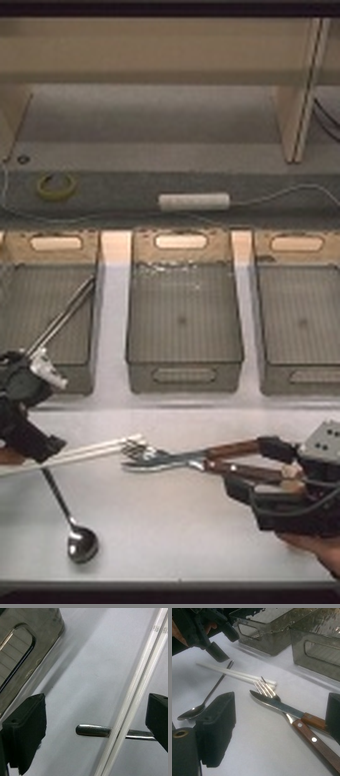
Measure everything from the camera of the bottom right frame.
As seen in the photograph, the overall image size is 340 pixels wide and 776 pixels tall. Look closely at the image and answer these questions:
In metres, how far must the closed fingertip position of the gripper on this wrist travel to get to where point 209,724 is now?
0.059

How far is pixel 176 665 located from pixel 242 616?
22.3 cm

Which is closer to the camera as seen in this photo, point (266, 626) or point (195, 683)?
point (266, 626)

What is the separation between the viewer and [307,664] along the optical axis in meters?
0.276

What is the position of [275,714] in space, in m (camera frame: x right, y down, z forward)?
(0.031, 0.035, 0.231)

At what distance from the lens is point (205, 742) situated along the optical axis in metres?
0.068

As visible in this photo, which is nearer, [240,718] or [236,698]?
[240,718]

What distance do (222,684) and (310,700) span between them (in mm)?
178

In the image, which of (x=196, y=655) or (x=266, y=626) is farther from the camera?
(x=196, y=655)

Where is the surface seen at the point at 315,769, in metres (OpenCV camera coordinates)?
(0.066, 0.087, 0.165)

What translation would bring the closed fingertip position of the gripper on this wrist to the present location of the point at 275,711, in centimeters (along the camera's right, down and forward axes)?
(1.4, 2.3, 12.5)

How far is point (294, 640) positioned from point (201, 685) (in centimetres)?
21.0

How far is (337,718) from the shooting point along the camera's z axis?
0.084 meters

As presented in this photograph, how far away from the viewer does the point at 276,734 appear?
208 millimetres

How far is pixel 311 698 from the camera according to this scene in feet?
0.777

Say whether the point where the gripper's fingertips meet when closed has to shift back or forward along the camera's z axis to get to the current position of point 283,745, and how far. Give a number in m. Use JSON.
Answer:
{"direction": "forward", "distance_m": 0.083}

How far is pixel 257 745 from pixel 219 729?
0.144m

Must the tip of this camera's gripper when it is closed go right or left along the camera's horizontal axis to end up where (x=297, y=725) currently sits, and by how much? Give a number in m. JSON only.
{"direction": "right", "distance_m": 0.037}

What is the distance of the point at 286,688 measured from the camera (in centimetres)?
26.6

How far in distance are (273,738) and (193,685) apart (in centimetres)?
22.2

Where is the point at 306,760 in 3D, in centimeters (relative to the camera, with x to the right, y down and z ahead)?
(6.0, 8.0, 17.4)

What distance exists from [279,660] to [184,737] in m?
0.294

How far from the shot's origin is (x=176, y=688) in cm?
35.1

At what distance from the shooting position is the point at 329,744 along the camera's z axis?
179mm

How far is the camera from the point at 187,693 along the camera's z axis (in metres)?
0.327

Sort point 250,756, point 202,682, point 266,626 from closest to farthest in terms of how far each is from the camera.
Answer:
1. point 250,756
2. point 266,626
3. point 202,682

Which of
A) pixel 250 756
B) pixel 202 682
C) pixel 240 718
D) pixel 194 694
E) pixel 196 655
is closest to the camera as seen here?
pixel 250 756
